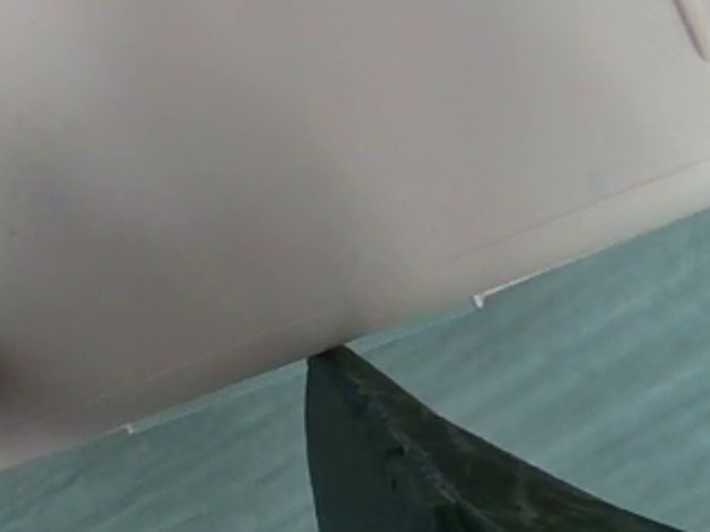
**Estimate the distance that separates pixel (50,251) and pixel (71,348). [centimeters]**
About 1.4 centimeters

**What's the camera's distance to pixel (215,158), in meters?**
About 0.131 meters

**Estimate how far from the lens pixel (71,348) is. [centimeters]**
About 13.6 centimeters

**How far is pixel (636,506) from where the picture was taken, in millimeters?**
About 218 millimeters

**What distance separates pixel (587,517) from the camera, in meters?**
About 0.086 meters

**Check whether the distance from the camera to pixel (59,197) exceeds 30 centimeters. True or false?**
False

